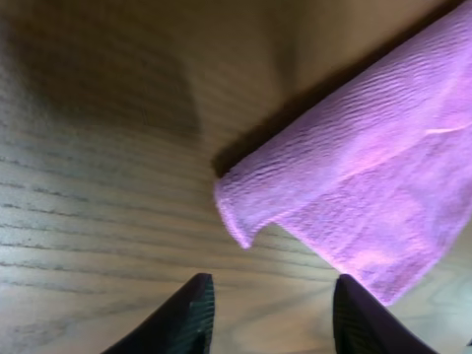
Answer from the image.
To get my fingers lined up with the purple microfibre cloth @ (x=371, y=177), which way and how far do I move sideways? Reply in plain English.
In the left-right direction, the purple microfibre cloth is displaced from the claw by 0.06 metres right.

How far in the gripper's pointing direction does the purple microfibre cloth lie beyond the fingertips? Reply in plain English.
Looking down the gripper's axis, the fingertips are behind the purple microfibre cloth by 0.10 metres.

